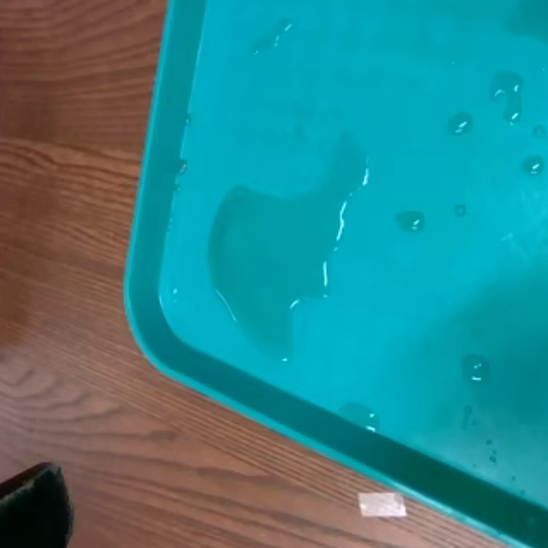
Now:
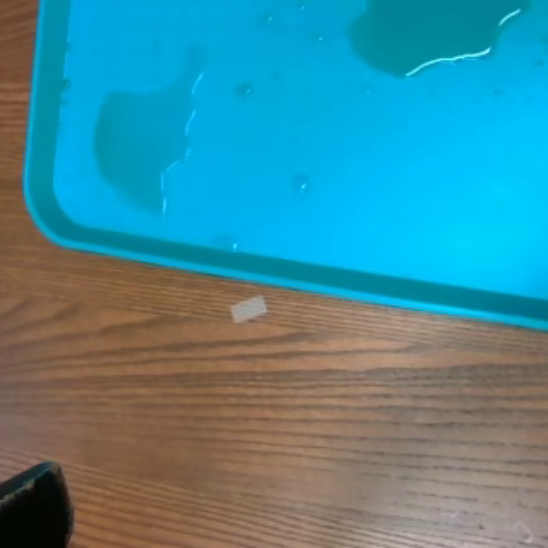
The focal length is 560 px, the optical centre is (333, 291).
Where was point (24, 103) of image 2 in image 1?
[134, 180]
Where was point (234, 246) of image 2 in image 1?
[372, 423]
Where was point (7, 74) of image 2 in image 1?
[117, 140]
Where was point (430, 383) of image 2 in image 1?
out of view
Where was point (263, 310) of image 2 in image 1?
[401, 512]
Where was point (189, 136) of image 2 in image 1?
[329, 266]
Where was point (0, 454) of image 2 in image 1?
out of view
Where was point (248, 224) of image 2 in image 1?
[394, 399]
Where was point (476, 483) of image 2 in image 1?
out of view
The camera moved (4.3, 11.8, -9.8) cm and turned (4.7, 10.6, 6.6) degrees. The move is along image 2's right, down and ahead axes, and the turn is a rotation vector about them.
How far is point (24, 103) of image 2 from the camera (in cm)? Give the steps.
Match in image 1: (134, 180)
Lens distortion: small
Corrected for the turn = (134, 180) rotated by (-4.7, -10.6, -6.6) degrees = (1, 251)
Shift in y = 251 - 103 = 148 px
Pixels from centre = 251 - 291 = -40 px
Depth = (focal length * move down - pixels from centre * move ahead) / shift = (560 * 11.8 - (-40) * (-9.8)) / 148 = (6608 - 392) / 148 = 6216 / 148 = 42.0 cm
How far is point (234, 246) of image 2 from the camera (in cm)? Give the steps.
Match in image 1: (372, 423)
Lens distortion: small
Corrected for the turn = (372, 423) rotated by (-4.7, -10.6, -6.6) degrees = (286, 473)
Shift in y = 473 - 246 = 227 px
Pixels from centre = 473 - 291 = 182 px
Depth = (focal length * move down - pixels from centre * move ahead) / shift = (560 * 11.8 - 182 * (-9.8)) / 227 = (6608 - (-1783.6)) / 227 = 8391.6 / 227 = 37.0 cm
